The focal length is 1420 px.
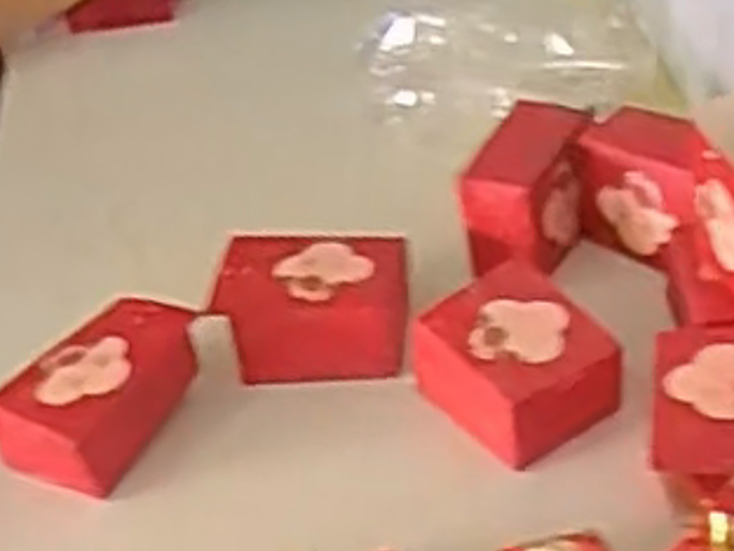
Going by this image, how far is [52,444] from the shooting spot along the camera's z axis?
1.08m

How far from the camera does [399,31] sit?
1.57 metres

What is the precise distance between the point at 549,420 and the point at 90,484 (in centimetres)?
35.6

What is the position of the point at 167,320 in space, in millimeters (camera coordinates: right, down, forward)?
(-158, 36, 1136)

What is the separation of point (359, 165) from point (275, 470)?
47.3 cm

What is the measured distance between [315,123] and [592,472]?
26.79 inches

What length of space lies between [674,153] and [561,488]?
0.29 metres

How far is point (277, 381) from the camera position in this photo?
1.18 metres

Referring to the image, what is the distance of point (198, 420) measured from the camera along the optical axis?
1171 millimetres

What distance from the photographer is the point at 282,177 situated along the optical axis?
155.1 centimetres

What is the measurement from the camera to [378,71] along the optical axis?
5.097ft

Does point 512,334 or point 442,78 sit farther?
point 442,78

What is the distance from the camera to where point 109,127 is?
1.78 metres

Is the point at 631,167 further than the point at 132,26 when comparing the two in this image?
No

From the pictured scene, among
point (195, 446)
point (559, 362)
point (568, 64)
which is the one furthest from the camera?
point (568, 64)

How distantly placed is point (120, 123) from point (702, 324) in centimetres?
95.5

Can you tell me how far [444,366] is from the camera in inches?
42.09

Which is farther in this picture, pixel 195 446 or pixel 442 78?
pixel 442 78

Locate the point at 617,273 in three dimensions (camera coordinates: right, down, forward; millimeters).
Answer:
(226, -2, 1266)

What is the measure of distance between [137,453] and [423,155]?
45.8 centimetres

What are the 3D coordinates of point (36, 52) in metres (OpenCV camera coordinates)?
(-0.439, -0.295, 1.936)

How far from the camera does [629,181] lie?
119.5 cm

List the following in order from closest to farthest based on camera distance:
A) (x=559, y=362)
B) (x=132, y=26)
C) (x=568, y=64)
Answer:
(x=559, y=362), (x=568, y=64), (x=132, y=26)
